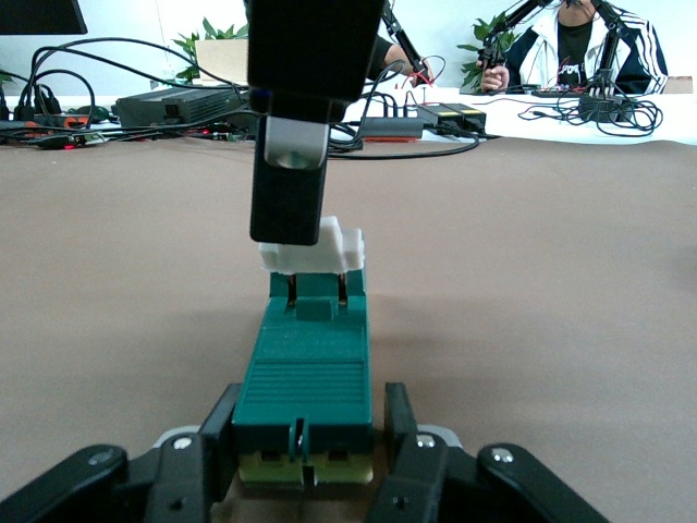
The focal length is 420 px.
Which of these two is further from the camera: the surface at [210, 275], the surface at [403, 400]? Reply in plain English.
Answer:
Of the pair the surface at [210, 275] and the surface at [403, 400], the one farther out is the surface at [210, 275].
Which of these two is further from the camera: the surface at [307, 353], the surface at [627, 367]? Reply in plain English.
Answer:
Of the pair the surface at [307, 353] and the surface at [627, 367], the one farther out is the surface at [627, 367].
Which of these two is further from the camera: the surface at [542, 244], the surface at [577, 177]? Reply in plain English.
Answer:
Of the pair the surface at [542, 244] and the surface at [577, 177], the one farther out is the surface at [577, 177].
